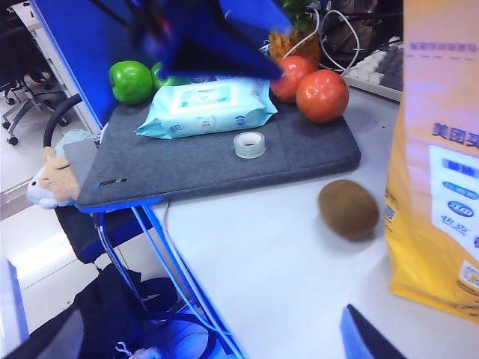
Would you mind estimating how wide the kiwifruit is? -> 6.8 centimetres.
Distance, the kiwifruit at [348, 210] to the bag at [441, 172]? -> 17.5 centimetres.
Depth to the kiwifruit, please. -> 37.2 centimetres.
